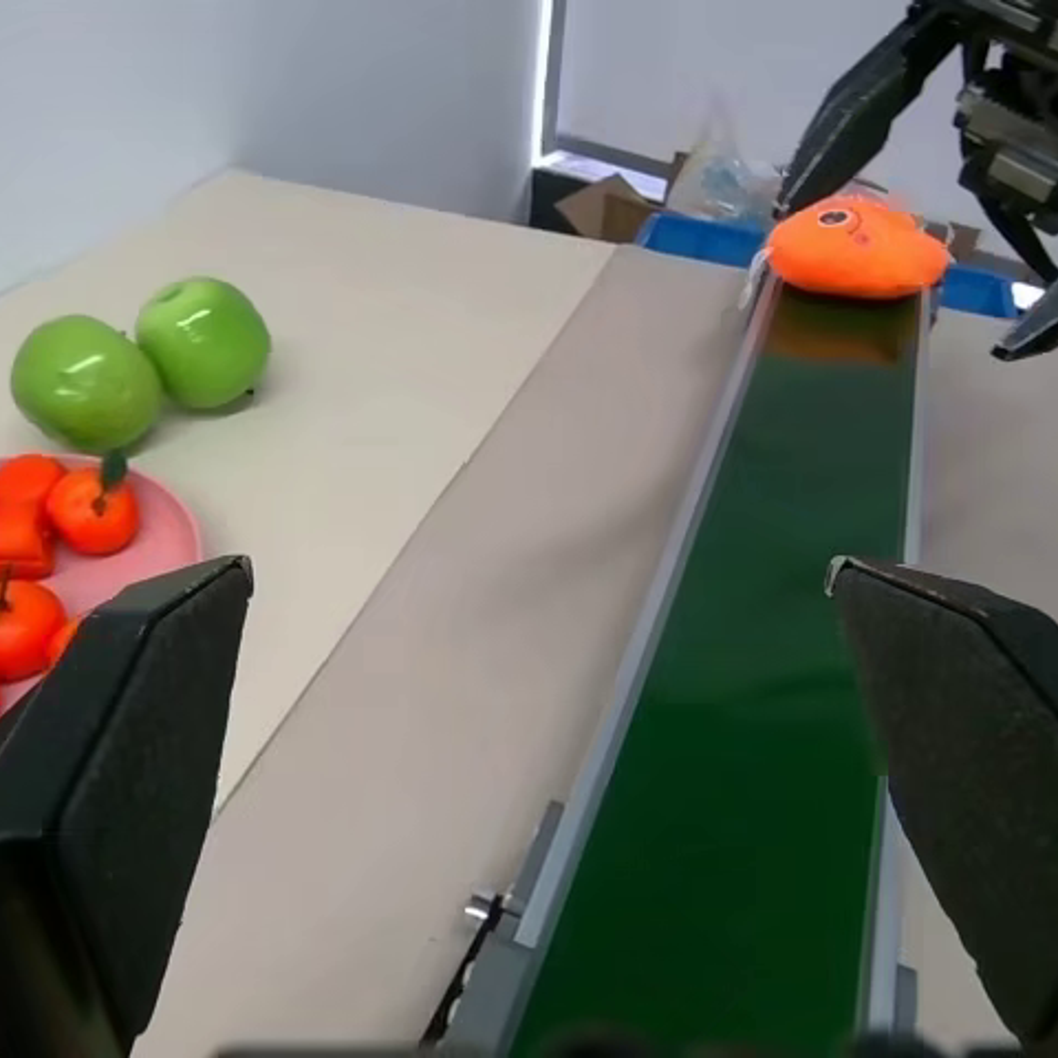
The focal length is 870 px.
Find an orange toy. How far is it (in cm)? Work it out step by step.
Pixel: (856, 243)
Edges: (766, 238), (948, 255)
Apparent span = √((948 - 766)² + (255 - 238)²) = 183 px
True span ≈ 11.0 cm
Distance from the camera = focal length × true span / apparent span = 870 × 11.0 / 183 = 52.3 cm
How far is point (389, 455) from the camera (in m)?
0.497
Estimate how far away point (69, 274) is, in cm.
65.9
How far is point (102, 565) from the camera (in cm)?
41.1
